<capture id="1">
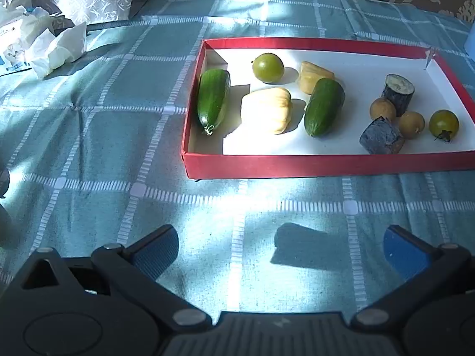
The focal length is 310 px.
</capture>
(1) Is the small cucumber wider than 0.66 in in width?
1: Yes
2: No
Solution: 1
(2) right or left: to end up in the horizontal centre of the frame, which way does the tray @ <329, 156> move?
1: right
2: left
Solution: 2
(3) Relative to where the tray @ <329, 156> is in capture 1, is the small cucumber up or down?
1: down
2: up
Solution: 2
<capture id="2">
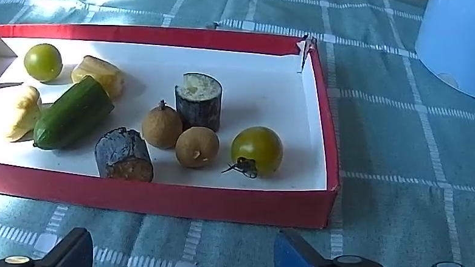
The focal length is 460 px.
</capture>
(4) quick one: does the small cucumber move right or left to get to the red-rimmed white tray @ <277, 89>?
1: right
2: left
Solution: 1
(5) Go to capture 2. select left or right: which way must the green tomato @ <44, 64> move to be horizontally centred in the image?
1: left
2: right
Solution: 2
